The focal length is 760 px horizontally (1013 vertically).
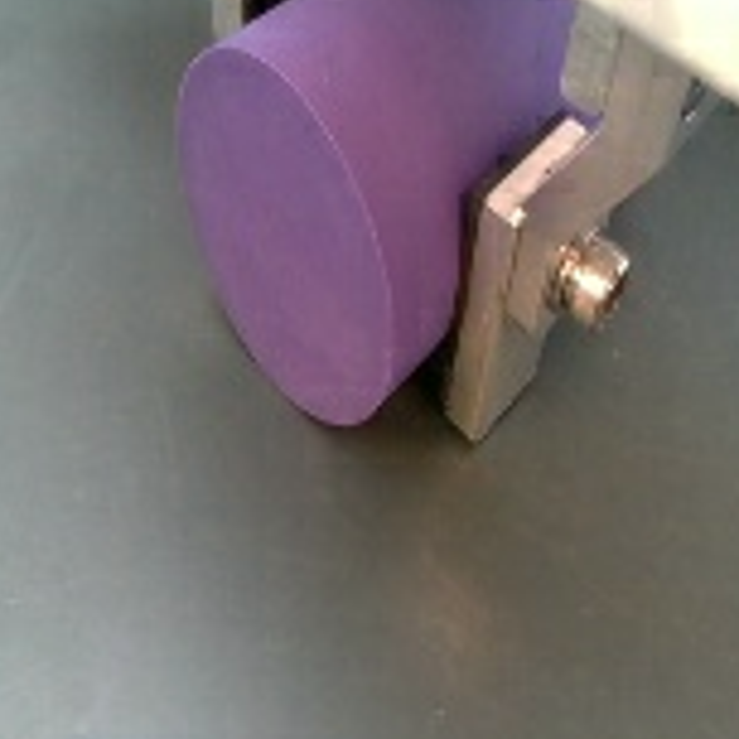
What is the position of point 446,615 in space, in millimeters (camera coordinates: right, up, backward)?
(12, -29, -119)

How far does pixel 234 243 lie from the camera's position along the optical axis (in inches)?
5.36

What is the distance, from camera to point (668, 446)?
0.141 metres

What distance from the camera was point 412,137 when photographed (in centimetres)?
11.4

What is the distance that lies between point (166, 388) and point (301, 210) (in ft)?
0.124

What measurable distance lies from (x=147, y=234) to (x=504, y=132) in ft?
0.246

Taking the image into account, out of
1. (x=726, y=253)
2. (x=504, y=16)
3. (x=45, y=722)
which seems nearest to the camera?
(x=45, y=722)

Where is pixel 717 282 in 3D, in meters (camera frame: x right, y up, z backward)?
(0.074, 0.014, -0.165)

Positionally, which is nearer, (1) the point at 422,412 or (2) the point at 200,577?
(2) the point at 200,577

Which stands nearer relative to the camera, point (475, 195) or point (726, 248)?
point (475, 195)

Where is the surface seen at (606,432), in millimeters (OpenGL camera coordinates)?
(43, -9, -141)

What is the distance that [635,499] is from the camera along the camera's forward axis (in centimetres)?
13.4

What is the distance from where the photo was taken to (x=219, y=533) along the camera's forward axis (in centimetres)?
12.3

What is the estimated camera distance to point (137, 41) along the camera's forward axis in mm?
191

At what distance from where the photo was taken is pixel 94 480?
0.410ft

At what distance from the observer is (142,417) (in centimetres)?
13.3

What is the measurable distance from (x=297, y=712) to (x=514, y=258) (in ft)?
0.195

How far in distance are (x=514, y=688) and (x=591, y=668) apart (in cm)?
1.3

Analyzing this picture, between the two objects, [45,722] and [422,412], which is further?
[422,412]

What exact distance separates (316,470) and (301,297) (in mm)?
23

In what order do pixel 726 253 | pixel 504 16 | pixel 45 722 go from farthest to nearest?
pixel 726 253, pixel 504 16, pixel 45 722

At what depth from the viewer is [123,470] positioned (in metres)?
0.127
